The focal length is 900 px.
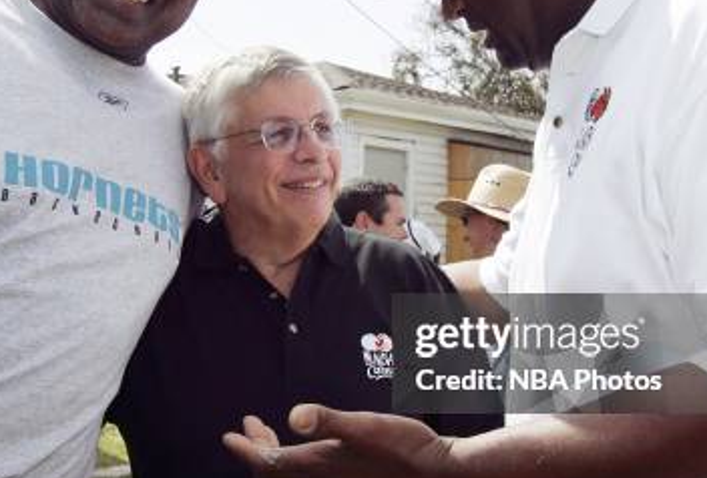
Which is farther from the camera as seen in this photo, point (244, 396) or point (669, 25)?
point (244, 396)

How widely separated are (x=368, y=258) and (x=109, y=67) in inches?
35.4

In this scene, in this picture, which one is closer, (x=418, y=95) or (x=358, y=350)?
(x=358, y=350)

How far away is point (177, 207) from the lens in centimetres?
226

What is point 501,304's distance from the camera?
2410mm

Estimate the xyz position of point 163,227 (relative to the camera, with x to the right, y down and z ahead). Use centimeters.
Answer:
(-46, -3, 214)

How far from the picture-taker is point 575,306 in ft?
4.72

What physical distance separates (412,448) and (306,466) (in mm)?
191

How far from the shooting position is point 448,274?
2.62m

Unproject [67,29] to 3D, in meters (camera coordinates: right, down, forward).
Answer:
(-0.69, -0.51, 2.13)

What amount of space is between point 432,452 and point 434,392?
120 centimetres

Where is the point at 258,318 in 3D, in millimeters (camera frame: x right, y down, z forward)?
(-255, 211, 2393)

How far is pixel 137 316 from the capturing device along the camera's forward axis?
204cm

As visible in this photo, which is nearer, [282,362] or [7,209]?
[7,209]

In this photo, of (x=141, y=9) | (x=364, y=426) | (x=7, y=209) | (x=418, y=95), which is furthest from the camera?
(x=418, y=95)

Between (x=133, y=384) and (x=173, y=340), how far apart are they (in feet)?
0.50

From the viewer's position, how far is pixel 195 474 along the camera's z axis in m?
2.26

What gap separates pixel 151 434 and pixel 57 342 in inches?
21.2

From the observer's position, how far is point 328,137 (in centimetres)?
261

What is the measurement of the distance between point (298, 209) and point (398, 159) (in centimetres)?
1291

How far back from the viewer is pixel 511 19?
174cm

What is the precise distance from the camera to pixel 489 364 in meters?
2.44

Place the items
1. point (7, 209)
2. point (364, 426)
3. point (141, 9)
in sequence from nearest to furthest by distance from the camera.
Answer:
point (364, 426), point (7, 209), point (141, 9)
